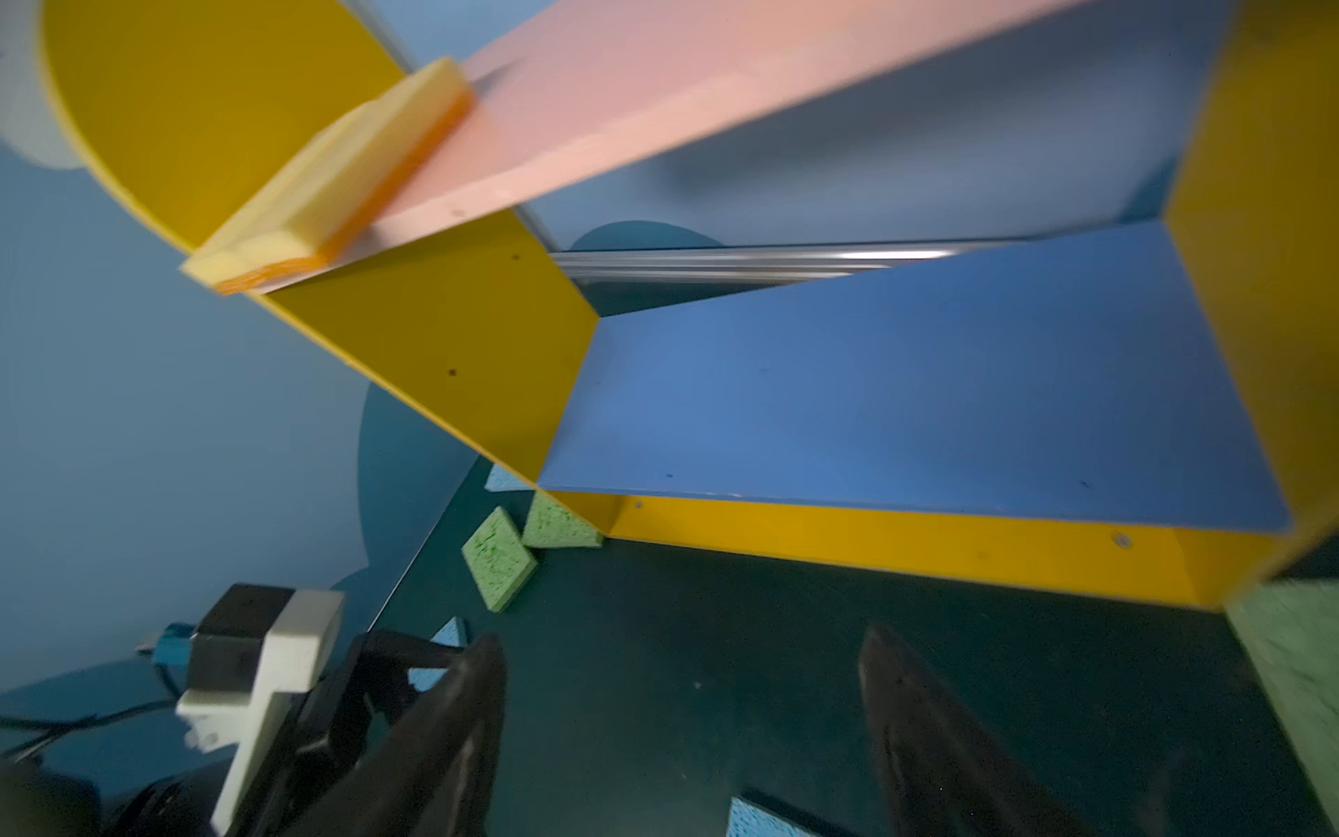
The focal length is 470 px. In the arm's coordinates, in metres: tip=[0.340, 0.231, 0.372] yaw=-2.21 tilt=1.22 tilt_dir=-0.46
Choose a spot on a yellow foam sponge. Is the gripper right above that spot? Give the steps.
Yellow foam sponge: at (286, 236)
Spot straight below the gripper: (855, 751)
Gap right in the picture ~ -0.131 m
Gap up in the picture ~ 0.138 m
Picture right, in the arm's axes = (cos(yaw), sin(yaw)) = (cos(-2.21), sin(-2.21)) = (-0.597, -0.803)
Picture up, in the arm's axes = (-sin(yaw), cos(yaw)) = (0.803, -0.597)
Move = gap right * picture right + gap up * picture up = -0.131 * (-0.597, -0.803) + 0.138 * (0.803, -0.597) = (0.189, 0.023) m
Target = tip + move = (0.340, 0.231) + (0.189, 0.023) = (0.529, 0.254) m
Distance to move = sqrt(0.189**2 + 0.023**2) = 0.190 m
Lined up (within 0.02 m)? 0.190 >= 0.02, so no
